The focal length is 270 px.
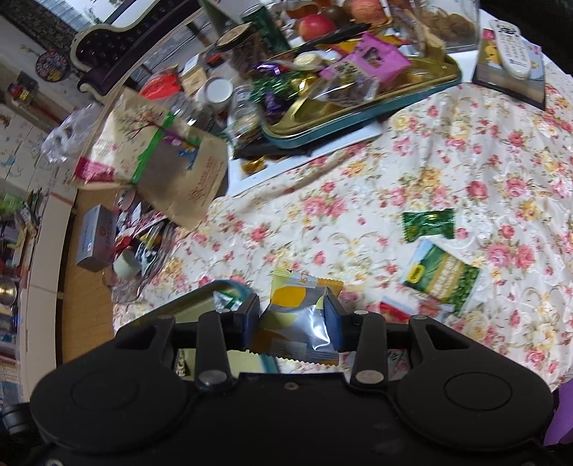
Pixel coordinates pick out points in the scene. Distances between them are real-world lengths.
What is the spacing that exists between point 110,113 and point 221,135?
0.653ft

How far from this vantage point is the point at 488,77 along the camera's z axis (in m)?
0.259

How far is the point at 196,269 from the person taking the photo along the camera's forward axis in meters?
0.376

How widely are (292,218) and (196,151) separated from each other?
18.7 cm

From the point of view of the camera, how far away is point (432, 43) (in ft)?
0.867

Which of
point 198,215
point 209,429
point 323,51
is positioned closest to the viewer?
point 209,429

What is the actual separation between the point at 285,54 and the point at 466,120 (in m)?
0.296

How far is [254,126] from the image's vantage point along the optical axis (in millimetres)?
365

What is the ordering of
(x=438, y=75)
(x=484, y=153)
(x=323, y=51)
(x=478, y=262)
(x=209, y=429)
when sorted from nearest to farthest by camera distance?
1. (x=209, y=429)
2. (x=478, y=262)
3. (x=484, y=153)
4. (x=438, y=75)
5. (x=323, y=51)

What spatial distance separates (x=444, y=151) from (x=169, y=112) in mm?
406

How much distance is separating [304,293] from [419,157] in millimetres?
238

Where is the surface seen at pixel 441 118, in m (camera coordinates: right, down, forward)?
(0.184, -0.146, 0.273)

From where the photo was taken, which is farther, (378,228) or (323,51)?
(323,51)

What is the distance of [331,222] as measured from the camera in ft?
1.025

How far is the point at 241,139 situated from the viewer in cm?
37.3

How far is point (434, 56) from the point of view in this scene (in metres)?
0.276

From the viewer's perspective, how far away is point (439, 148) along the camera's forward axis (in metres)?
0.277

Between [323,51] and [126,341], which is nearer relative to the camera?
[126,341]

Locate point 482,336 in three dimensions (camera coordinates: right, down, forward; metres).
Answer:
(0.184, 0.098, 0.199)

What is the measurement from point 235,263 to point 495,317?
32.2cm

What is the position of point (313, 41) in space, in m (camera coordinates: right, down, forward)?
(0.032, -0.298, 0.330)

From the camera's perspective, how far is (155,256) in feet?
1.328

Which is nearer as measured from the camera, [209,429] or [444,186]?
[209,429]
